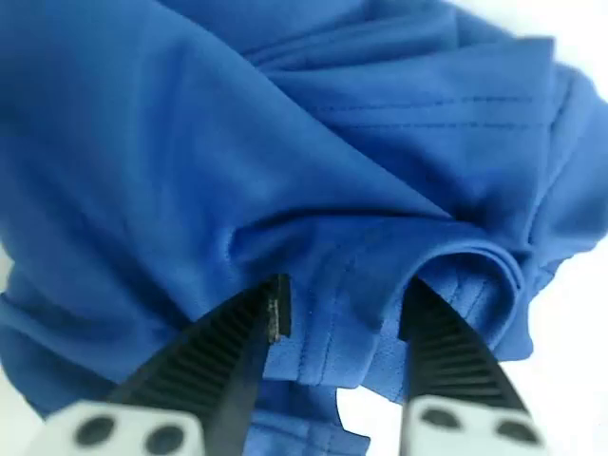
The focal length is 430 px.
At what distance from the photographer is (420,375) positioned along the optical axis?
88mm

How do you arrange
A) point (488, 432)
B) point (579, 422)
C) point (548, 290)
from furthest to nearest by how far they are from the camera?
point (579, 422) → point (548, 290) → point (488, 432)

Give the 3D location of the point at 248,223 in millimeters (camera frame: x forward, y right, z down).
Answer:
(135, -20, -1)

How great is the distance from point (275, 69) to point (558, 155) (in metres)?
0.076

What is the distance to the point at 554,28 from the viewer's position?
11.1 centimetres

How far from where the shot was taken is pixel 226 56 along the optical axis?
109 millimetres

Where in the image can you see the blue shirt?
[285,161]

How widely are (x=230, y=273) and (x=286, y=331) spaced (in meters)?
0.027

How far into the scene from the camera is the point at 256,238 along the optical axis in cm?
13.7

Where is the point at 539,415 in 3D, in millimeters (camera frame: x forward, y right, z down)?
(192, 101, 84)

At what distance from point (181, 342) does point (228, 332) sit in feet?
0.035

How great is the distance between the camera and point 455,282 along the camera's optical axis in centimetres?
13.2

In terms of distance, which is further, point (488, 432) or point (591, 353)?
point (591, 353)

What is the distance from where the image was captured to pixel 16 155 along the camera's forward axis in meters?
0.124

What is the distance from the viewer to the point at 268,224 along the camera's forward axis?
0.447ft

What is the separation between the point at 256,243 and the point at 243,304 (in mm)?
27

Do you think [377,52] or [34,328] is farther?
[34,328]

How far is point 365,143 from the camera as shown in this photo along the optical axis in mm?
122
